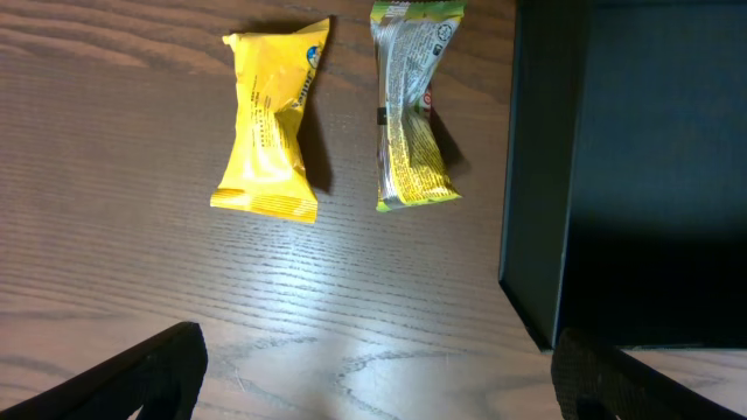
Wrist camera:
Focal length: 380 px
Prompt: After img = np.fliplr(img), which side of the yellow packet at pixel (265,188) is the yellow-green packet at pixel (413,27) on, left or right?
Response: Left

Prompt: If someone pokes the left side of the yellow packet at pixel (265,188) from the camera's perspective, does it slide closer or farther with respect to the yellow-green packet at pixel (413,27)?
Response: Closer

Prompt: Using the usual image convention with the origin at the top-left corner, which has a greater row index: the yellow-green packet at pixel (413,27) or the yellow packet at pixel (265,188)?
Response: The yellow packet

